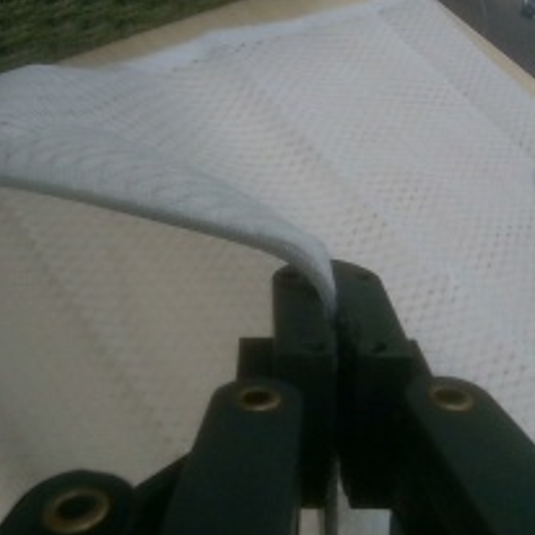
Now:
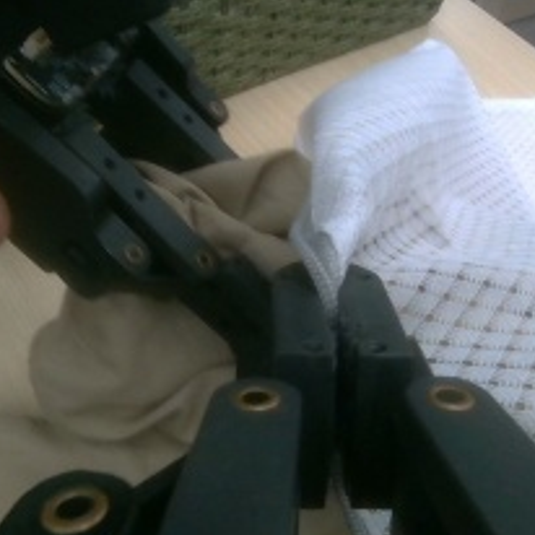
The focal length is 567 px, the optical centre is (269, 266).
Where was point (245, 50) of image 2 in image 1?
out of view
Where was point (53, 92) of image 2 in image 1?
out of view
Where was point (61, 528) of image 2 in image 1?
on the gripper
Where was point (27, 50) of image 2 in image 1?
out of view
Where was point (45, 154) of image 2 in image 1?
out of view
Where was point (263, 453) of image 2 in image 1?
on the gripper
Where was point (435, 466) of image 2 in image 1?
on the gripper
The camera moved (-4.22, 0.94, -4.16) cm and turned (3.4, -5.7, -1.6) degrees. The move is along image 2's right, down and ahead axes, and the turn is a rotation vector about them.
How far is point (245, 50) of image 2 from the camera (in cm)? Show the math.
In image 1: out of view, so can't triangulate
Depth by eye ≈ 33.7 cm
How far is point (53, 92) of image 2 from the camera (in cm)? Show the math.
In image 1: out of view, so can't triangulate
Depth by eye ≈ 12.9 cm
